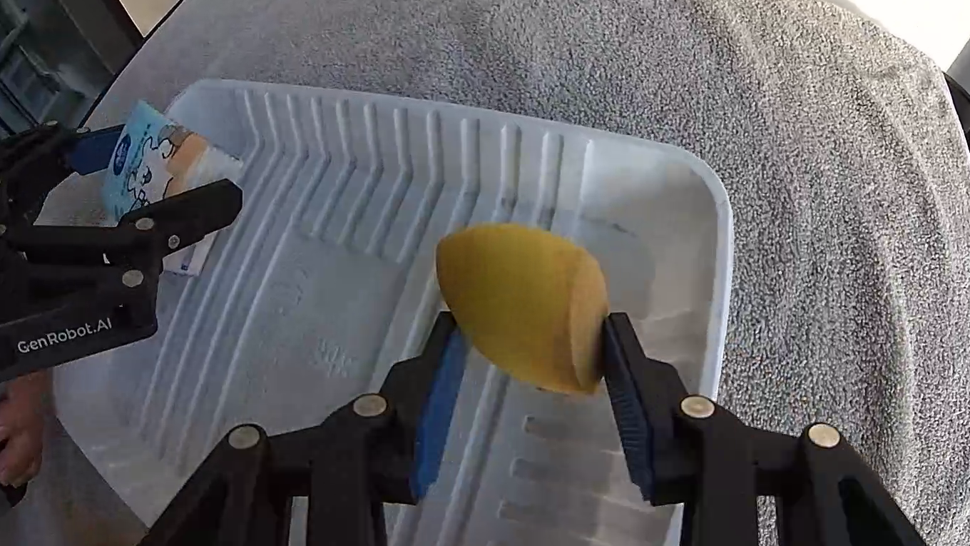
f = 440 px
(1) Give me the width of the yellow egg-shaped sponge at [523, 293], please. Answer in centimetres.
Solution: The yellow egg-shaped sponge at [523, 293]: about 4.1 cm.
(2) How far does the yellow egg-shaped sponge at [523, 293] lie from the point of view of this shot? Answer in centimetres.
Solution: I'd say 10.1 cm.
